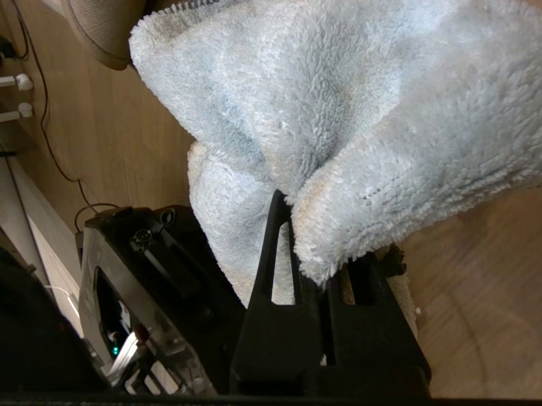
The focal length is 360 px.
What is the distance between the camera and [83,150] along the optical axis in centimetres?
112.0

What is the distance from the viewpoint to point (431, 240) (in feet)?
1.400

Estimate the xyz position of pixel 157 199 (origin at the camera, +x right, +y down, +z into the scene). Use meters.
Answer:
(-0.276, -0.009, 0.892)

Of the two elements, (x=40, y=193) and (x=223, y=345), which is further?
(x=40, y=193)

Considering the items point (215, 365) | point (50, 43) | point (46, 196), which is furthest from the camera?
point (46, 196)

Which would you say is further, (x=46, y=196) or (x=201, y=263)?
(x=46, y=196)

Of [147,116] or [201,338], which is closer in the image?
[201,338]

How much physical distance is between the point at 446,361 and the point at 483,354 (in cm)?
5.6

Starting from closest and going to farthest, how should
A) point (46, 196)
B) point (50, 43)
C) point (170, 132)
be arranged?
point (170, 132) < point (50, 43) < point (46, 196)

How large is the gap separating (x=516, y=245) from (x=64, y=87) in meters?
1.153

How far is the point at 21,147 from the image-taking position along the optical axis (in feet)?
5.323

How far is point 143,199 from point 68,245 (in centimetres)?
94.3

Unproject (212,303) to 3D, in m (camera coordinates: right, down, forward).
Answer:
(-0.071, 0.123, 0.447)

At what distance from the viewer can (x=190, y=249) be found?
0.496 m

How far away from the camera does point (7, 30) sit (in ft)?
3.949

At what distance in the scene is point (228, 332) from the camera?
0.422m

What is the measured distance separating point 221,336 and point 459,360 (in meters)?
0.304

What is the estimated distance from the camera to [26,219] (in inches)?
81.50

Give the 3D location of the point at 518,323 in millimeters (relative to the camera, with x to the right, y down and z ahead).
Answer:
(270, 132, 383)

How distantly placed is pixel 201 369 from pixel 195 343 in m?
0.027

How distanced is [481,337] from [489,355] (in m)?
0.024

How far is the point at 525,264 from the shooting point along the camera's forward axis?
357mm

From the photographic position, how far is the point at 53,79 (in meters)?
1.084
